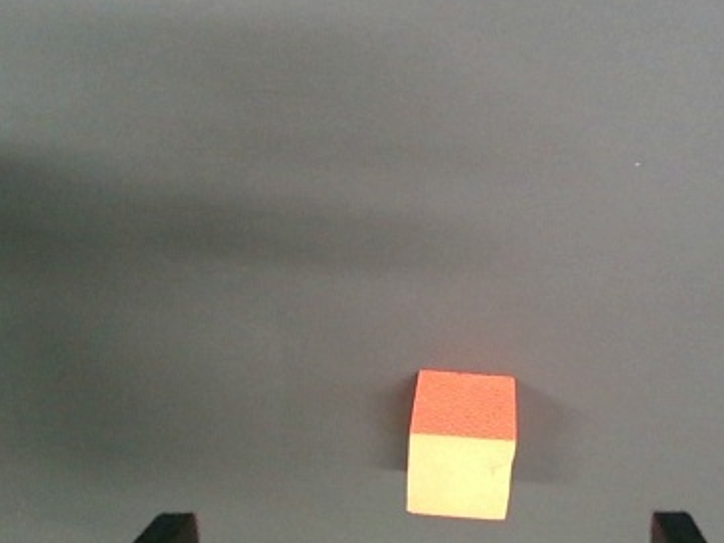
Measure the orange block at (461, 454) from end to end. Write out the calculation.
Physical size ≈ 8.4 cm
Endpoints: (456, 515), (468, 374)
Size in the image = √((468 − 456)² + (515 − 374)²) = 142 px
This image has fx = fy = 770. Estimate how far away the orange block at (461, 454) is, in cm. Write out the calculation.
Depth = focal length × physical size / size in the image = 770 × 8.4 / 142 = 45.5 cm
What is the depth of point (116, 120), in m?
0.413
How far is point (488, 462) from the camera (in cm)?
44.0
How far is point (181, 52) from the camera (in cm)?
39.5
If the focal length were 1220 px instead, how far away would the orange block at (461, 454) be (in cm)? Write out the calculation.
Depth = focal length × physical size / size in the image = 1220 × 8.4 / 142 = 72.2 cm
